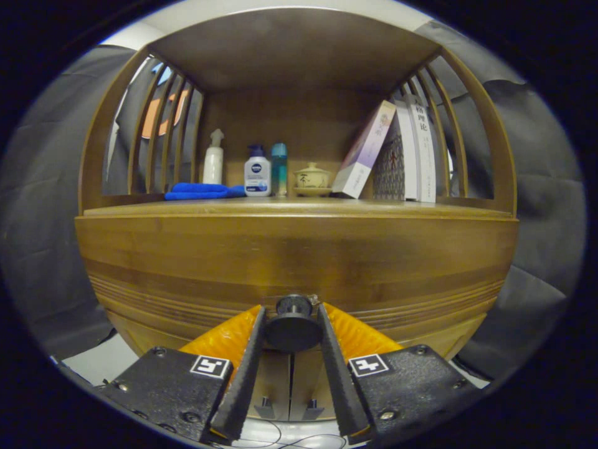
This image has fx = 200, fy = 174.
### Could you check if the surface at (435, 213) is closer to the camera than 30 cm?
Yep

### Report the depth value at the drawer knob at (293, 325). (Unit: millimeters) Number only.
103

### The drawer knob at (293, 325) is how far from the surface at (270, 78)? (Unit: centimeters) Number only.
58.0

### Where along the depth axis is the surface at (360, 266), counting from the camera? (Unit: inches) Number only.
5.7

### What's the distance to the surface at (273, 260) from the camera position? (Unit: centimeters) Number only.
14.2

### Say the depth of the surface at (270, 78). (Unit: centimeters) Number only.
37.9

